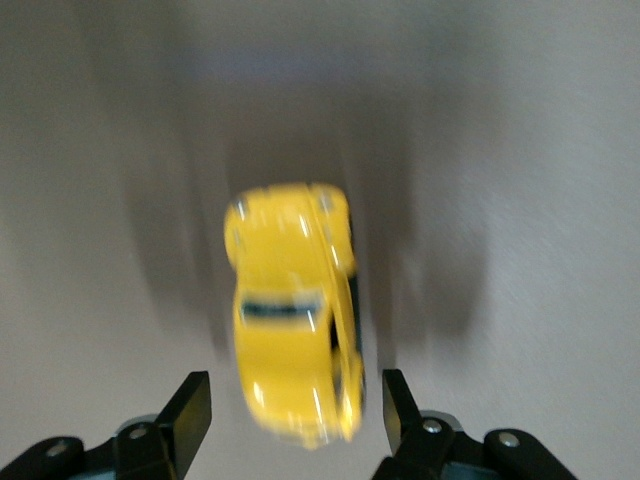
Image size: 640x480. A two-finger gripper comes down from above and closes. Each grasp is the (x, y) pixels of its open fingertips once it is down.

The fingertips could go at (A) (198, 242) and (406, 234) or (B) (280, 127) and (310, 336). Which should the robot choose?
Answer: A

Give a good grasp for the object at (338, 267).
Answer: [[232, 298], [385, 292]]

